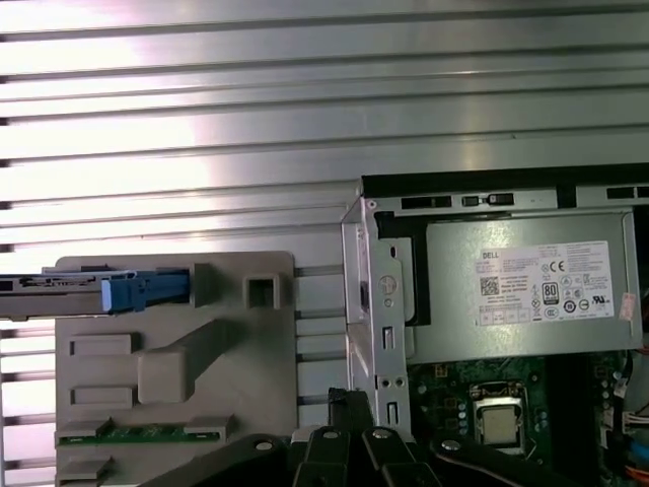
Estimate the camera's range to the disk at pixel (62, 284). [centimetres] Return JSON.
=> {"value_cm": 21.8}
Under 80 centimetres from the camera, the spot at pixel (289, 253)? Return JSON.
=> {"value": true}
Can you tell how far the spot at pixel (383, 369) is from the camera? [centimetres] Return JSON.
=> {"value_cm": 20.2}
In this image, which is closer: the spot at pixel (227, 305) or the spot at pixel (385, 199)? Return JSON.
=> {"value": "spot at pixel (385, 199)"}
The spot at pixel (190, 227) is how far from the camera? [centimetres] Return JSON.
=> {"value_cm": 37.5}
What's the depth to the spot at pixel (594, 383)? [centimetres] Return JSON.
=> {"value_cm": 35.5}
